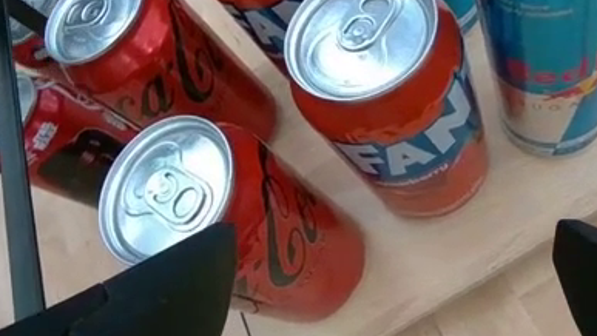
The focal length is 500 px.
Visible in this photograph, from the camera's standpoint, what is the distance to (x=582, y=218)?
0.745 ft

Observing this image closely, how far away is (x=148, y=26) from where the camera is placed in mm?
225

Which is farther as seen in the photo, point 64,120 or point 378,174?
point 64,120

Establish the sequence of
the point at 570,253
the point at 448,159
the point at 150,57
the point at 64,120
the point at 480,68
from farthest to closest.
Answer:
1. the point at 64,120
2. the point at 480,68
3. the point at 150,57
4. the point at 448,159
5. the point at 570,253

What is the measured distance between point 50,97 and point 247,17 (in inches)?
5.80

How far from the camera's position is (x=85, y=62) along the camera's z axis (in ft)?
0.74

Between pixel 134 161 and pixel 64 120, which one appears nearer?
pixel 134 161

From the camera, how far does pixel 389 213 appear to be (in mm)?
269

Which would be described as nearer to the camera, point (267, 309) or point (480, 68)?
point (267, 309)

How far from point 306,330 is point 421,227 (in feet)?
0.27

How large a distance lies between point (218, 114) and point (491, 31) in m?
0.15

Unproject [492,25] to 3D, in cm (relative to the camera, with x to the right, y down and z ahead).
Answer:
(7.0, -5.1, 17.2)

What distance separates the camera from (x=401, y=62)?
15.7cm

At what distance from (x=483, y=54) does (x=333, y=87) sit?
0.15m

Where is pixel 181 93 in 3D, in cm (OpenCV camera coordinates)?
(-5.5, -3.6, 24.6)

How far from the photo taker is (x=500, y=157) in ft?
0.83

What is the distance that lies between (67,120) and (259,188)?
193 millimetres

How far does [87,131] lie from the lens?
1.071 ft

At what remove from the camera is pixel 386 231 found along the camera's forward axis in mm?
266

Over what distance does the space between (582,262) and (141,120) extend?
0.704ft

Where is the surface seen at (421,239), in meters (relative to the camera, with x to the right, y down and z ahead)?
(0.064, 0.037, 0.256)

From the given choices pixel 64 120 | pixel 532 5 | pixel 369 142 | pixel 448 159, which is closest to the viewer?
pixel 532 5

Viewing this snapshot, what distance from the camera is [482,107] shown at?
269 millimetres
